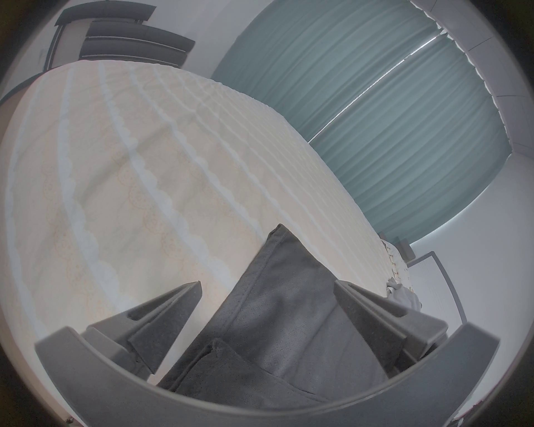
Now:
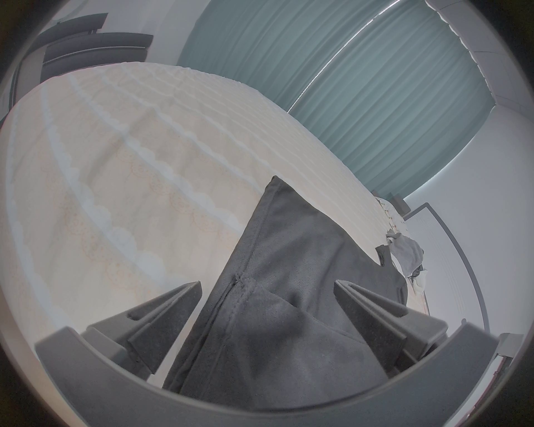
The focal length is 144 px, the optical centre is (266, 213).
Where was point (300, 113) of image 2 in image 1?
[320, 146]
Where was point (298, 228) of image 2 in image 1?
[294, 286]
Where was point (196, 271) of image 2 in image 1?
hidden
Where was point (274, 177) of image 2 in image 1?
[280, 225]
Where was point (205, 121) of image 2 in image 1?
[222, 147]
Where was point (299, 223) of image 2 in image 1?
[297, 279]
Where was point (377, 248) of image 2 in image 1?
hidden
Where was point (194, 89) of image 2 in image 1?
[219, 107]
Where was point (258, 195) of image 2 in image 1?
[259, 243]
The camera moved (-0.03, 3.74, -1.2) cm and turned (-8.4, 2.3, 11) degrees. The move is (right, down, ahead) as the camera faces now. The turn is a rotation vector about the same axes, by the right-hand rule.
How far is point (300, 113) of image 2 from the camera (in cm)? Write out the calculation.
Match in image 1: (320, 146)
Lens distortion: too large to triangulate
Depth by eye ≈ 127.3 cm
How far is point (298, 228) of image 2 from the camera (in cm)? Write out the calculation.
Match in image 1: (294, 286)
Lens distortion: too large to triangulate
Depth by eye ≈ 19.1 cm
